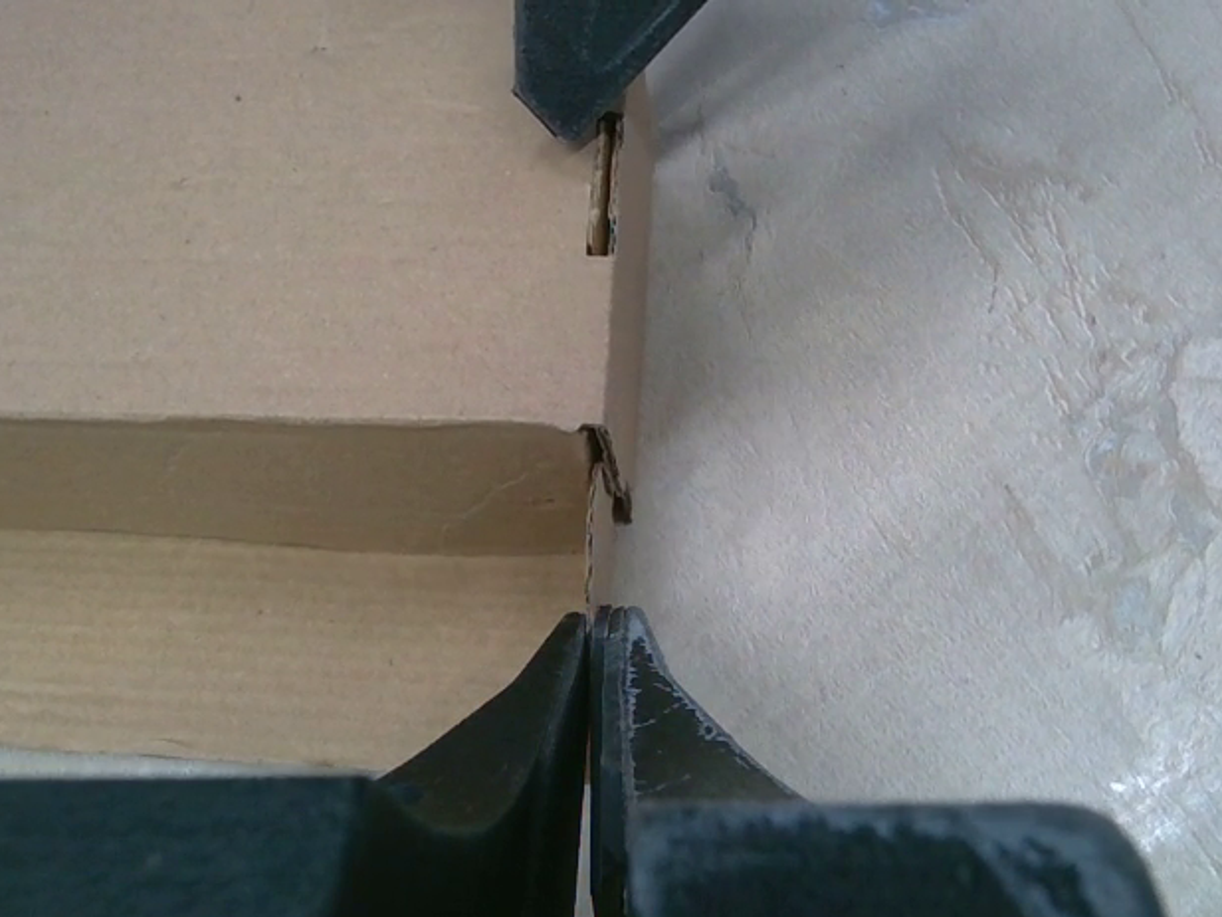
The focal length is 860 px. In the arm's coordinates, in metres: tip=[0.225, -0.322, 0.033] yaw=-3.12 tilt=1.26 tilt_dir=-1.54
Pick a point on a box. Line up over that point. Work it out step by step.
Box: pixel (220, 331)
Where the gripper would land: (616, 650)
Gap right in the picture ≈ -0.061 m
Gap up in the picture ≈ 0.040 m
Picture right, in the arm's axes = (cos(yaw), sin(yaw)) = (cos(-3.12), sin(-3.12)) = (-1.000, -0.022)
Picture up, in the arm's axes = (-sin(yaw), cos(yaw)) = (0.022, -1.000)
Move = gap right × picture right + gap up × picture up = -0.061 × (-1.000, -0.022) + 0.040 × (0.022, -1.000) = (0.062, -0.039) m
Goal = tip + move = (0.225, -0.322) + (0.062, -0.039) = (0.287, -0.361) m
Distance to move = √(0.062² + (-0.039)²) = 0.073 m
Lined up to begin with (within 0.02 m)? 0.073 ≥ 0.02, so no
